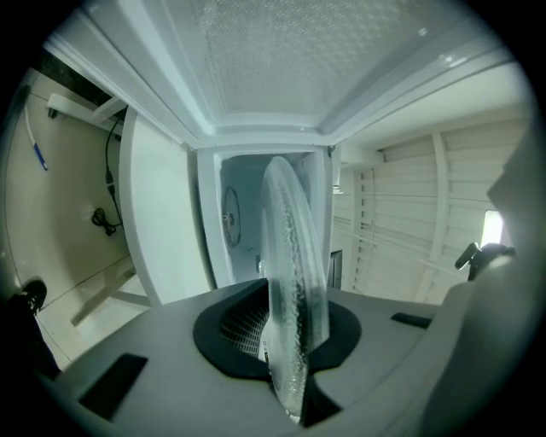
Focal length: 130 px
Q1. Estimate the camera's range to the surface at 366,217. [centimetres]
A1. Estimated at 234.9 cm.

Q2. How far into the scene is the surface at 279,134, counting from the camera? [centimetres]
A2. About 16.0 cm.

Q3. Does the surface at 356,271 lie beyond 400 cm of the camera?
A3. nope

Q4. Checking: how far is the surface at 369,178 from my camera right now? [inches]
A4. The depth is 83.7 in.

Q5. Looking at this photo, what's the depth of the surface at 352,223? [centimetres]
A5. Looks like 261.0 cm.

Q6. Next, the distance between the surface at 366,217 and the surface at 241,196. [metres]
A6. Looks like 2.784 m.

